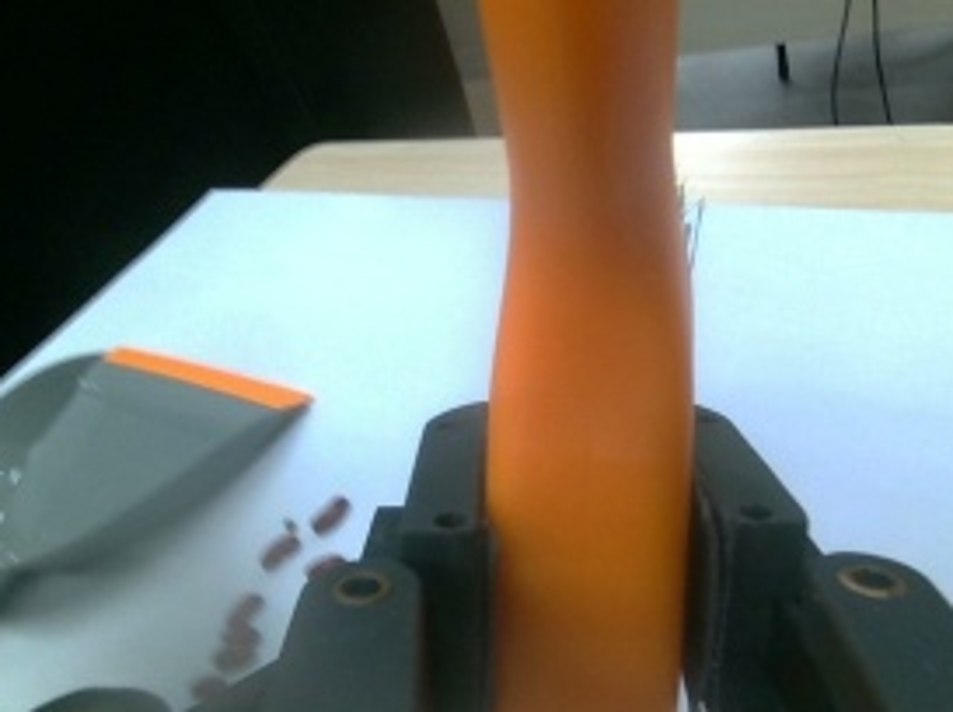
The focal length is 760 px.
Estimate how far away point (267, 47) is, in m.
1.367
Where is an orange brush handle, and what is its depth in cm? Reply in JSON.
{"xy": [591, 368], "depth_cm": 7.8}
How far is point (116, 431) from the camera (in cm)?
40.0
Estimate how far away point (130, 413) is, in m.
0.406
